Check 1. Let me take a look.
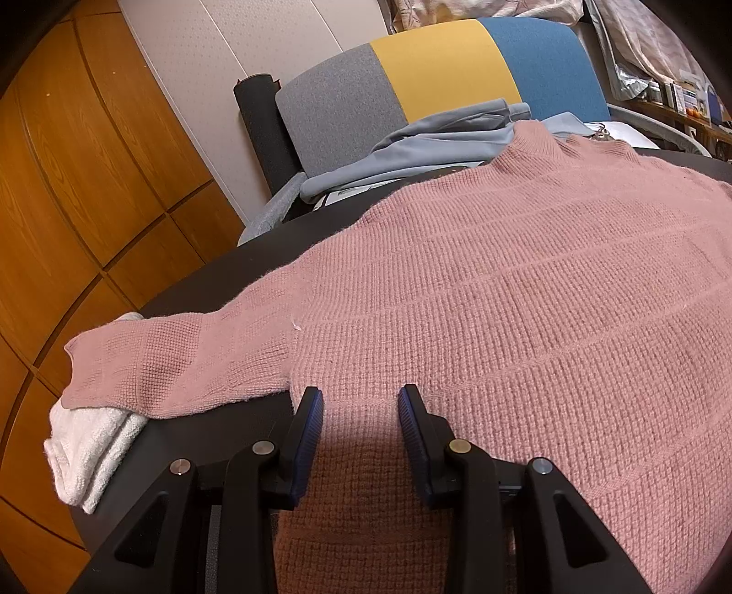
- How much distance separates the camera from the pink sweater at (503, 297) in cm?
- 13.3 cm
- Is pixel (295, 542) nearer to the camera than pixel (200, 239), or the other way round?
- pixel (295, 542)
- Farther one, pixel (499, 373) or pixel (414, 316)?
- pixel (414, 316)
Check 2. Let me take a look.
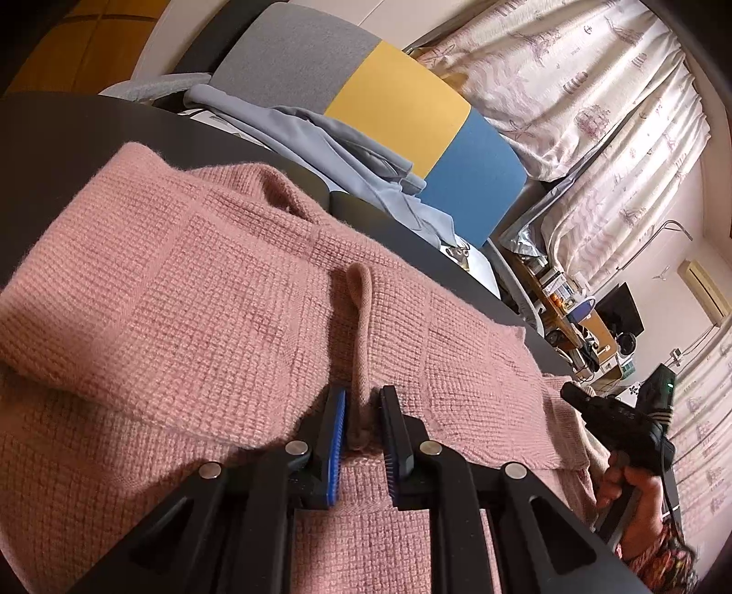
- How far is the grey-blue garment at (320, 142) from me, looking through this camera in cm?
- 55.9 cm
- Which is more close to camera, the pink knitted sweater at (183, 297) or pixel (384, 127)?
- the pink knitted sweater at (183, 297)
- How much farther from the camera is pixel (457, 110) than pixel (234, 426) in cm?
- 60.6 cm
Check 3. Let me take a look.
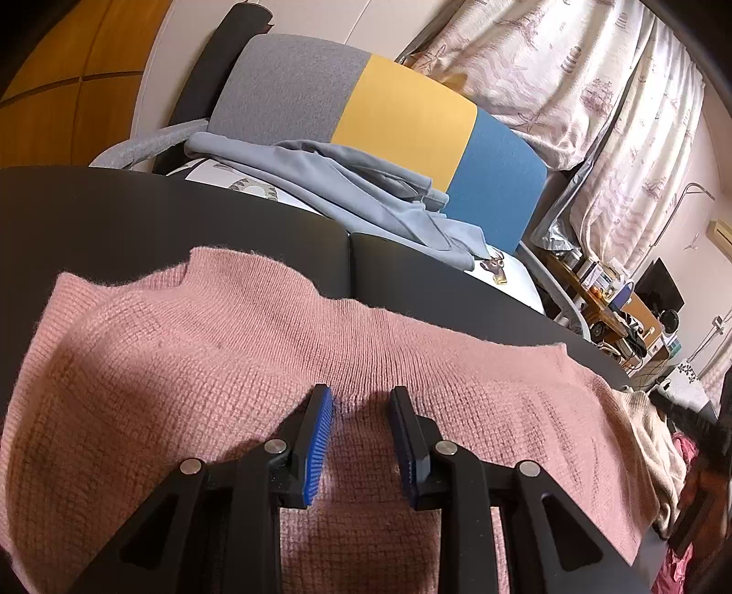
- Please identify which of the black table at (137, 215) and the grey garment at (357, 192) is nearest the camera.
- the black table
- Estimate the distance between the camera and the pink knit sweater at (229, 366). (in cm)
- 9.7 cm
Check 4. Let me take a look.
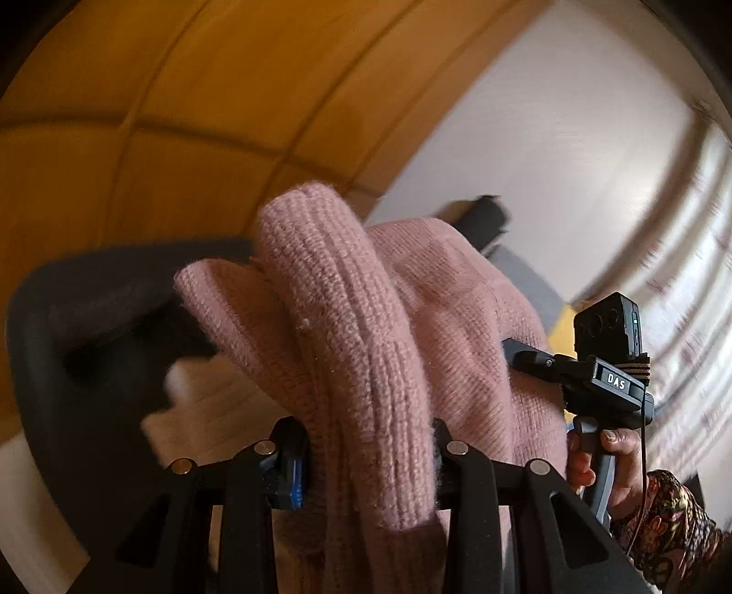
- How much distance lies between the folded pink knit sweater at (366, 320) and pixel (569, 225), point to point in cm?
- 133.8 cm
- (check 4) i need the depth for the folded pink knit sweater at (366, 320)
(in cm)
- 8.4 cm
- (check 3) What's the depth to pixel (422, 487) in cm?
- 6.6 cm
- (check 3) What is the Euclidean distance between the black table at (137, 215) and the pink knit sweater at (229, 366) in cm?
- 20.8 cm
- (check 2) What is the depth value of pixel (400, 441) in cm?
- 8.2 cm
